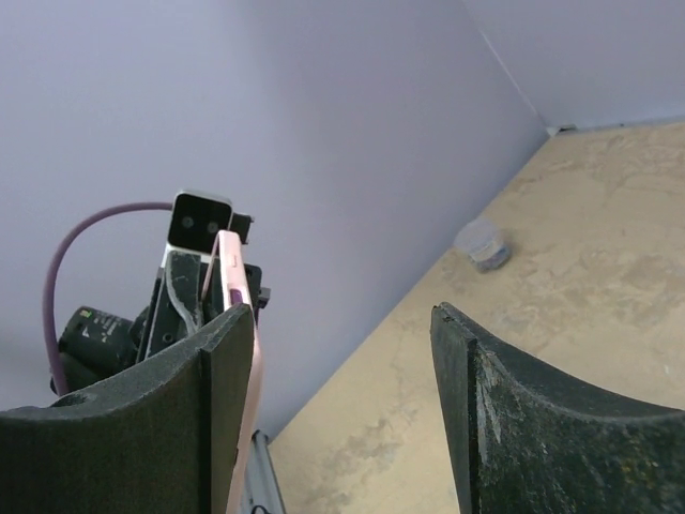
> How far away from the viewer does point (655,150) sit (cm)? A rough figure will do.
Approximately 57 centimeters
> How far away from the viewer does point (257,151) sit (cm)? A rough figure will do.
Approximately 70 centimeters
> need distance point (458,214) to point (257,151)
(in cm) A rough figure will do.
Approximately 35 centimeters
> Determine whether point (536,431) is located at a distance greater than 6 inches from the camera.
No
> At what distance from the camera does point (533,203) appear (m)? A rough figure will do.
Approximately 0.68 meters
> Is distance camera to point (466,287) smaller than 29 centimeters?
No
